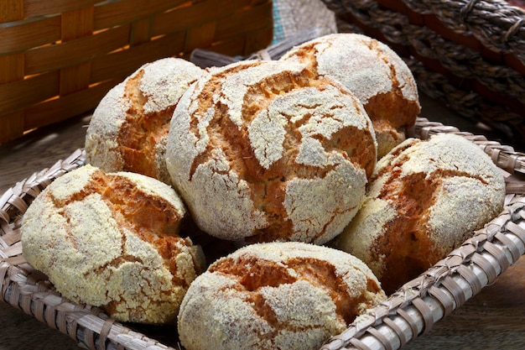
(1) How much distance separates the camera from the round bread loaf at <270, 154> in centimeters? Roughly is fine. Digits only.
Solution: 63
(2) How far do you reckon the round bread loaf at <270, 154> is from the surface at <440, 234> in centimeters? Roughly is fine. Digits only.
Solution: 11
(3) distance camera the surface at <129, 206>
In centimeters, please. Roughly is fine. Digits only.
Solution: 63
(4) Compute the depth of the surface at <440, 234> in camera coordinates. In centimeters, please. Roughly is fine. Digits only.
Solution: 64
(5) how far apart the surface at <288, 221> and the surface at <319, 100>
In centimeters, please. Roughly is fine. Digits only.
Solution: 7
